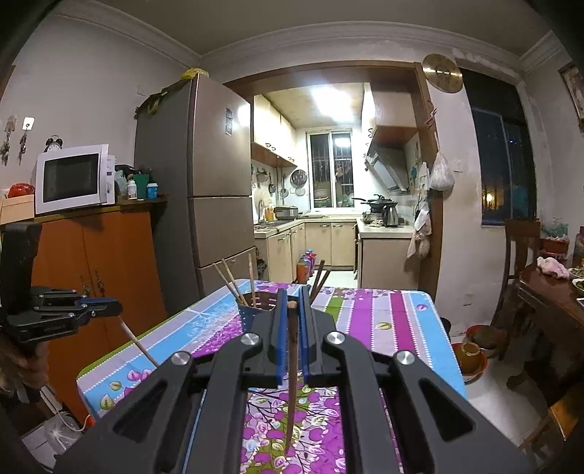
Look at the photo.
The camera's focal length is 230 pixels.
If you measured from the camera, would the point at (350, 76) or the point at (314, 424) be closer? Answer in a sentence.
Of the point at (350, 76) and the point at (314, 424), the shallower in depth is the point at (314, 424).
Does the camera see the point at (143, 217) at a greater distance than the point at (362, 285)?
no
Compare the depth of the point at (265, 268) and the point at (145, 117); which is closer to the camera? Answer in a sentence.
From the camera's viewpoint, the closer of the point at (265, 268) and the point at (145, 117) is the point at (145, 117).
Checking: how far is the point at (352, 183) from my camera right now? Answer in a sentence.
In this image, the depth of the point at (352, 183) is roughly 3.6 metres.
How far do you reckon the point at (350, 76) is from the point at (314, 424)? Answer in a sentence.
The point at (350, 76) and the point at (314, 424) sit about 2.0 metres from each other.
